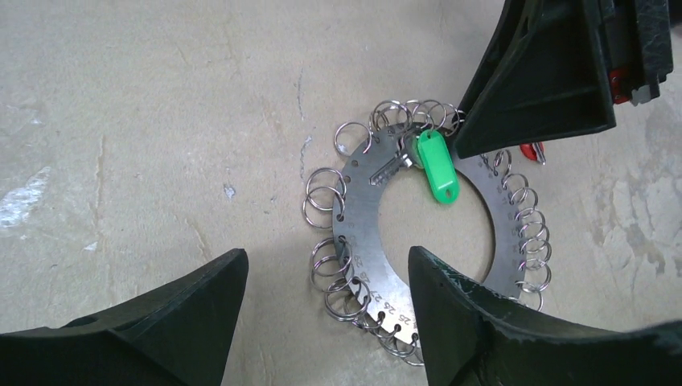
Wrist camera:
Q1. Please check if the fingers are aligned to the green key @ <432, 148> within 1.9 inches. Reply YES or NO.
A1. NO.

